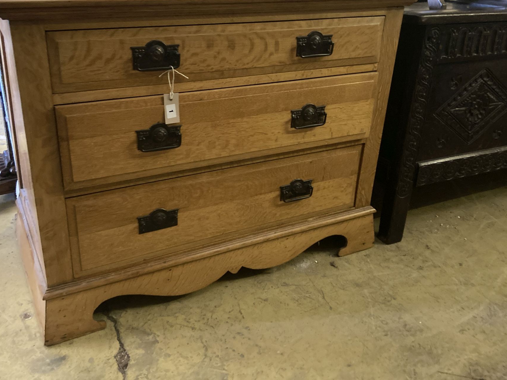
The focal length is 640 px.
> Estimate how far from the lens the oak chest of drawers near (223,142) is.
174.1 centimeters
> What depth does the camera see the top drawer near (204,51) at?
162.4 centimeters
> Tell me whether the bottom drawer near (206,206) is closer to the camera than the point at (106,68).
No
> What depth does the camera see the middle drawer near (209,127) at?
170.3 centimeters
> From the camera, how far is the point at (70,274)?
171.4 centimeters
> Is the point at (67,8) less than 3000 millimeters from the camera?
Yes
